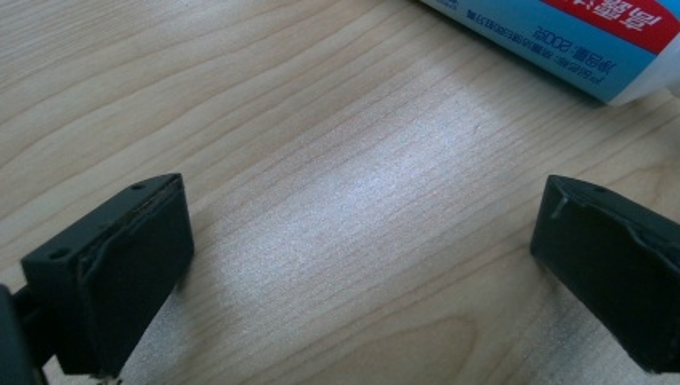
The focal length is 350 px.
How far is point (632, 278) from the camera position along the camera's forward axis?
6.2 cm

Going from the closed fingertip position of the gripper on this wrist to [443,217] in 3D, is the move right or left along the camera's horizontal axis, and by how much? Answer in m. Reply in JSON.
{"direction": "right", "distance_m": 0.021}

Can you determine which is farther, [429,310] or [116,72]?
[116,72]

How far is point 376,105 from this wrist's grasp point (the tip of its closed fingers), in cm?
3.3

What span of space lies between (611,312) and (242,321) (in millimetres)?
83

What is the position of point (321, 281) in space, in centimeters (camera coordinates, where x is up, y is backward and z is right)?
(-2.5, -9.7, -0.5)

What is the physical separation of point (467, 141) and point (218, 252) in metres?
0.09

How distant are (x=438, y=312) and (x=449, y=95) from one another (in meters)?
0.07

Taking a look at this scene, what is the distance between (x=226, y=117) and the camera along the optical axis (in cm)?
11.5

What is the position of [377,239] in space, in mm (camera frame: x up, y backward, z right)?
(-14, -101, 11)

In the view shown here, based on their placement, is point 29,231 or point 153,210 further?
point 29,231

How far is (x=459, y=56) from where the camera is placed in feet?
0.42

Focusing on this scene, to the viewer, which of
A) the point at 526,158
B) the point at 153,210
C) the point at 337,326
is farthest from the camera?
the point at 526,158

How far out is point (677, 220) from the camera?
10.5cm

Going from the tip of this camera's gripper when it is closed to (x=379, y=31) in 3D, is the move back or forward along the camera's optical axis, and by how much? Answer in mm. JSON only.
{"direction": "forward", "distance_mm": 19}

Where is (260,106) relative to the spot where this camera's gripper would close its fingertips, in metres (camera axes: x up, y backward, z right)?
(0.031, -0.006, -0.037)

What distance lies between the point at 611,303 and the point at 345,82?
96mm

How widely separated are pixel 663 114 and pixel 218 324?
15.9 centimetres

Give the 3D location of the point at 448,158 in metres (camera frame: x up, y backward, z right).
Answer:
(0.011, -0.112, 0.035)

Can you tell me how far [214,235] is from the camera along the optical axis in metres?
0.10

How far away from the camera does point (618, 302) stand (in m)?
0.07

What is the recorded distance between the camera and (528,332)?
3.67 inches

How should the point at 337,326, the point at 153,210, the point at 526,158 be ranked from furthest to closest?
the point at 526,158 → the point at 337,326 → the point at 153,210

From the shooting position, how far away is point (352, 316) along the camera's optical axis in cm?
9.3

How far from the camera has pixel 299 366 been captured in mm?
89

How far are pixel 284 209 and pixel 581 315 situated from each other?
0.290 feet

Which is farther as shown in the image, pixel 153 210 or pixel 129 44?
pixel 129 44
